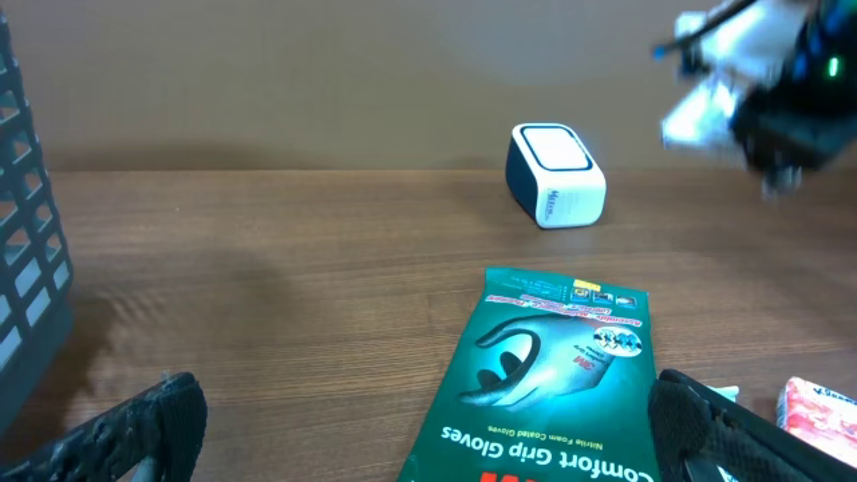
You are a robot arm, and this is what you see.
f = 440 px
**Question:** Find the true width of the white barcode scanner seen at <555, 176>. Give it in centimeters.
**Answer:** 11.3 centimeters

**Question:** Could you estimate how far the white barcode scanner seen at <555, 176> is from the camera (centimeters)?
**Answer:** 47.9 centimeters

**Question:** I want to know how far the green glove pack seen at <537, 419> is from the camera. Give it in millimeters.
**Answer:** 256 millimeters

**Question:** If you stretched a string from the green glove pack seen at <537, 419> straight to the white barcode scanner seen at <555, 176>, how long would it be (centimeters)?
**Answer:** 29.5 centimeters

